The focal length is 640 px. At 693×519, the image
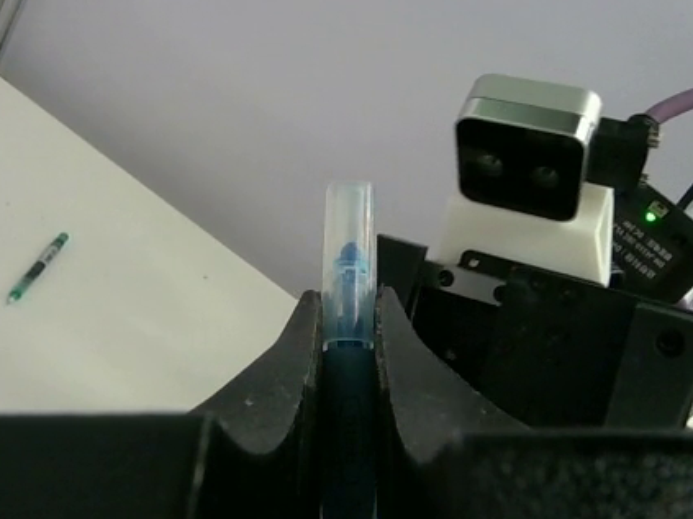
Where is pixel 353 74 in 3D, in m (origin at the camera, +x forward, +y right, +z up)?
(0.780, 0.008, 0.228)

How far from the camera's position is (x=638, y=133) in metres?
0.189

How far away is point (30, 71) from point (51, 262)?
40.3 centimetres

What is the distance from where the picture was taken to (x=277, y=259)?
88.8cm

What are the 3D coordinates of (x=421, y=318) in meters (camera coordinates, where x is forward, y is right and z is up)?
(0.226, 0.026, -0.020)

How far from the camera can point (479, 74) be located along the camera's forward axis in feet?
2.448

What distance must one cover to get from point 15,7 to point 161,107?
23.9 centimetres

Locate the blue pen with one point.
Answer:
(346, 257)

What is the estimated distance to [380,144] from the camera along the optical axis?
0.803 m

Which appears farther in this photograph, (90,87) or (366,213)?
(90,87)

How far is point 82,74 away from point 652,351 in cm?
85.9

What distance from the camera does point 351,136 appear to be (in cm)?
80.8

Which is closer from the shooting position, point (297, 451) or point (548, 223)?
point (297, 451)

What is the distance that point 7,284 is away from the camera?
0.565 m

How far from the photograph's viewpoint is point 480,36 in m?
0.731

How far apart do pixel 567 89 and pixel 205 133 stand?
0.709 metres

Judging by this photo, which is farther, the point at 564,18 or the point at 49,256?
the point at 564,18

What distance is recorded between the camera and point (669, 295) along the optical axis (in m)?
0.257
